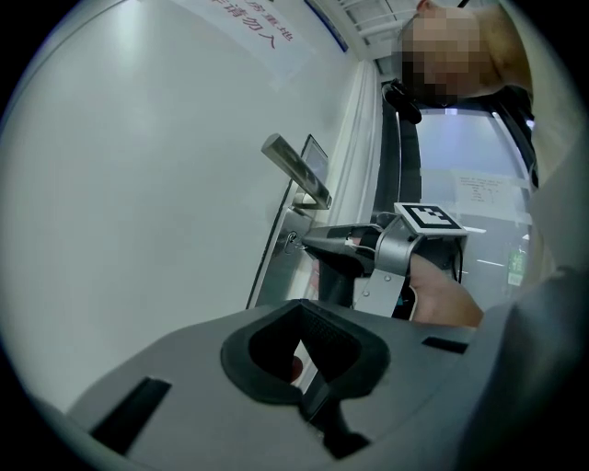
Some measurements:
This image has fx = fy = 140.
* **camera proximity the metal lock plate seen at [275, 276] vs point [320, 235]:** point [320, 235]
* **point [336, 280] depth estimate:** 18.0 cm
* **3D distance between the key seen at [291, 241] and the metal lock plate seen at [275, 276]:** 6.5 cm
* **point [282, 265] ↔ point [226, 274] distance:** 9.3 cm
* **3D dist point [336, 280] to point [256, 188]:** 16.9 cm
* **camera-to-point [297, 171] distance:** 15.3 cm
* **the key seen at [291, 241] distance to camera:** 23.7 cm
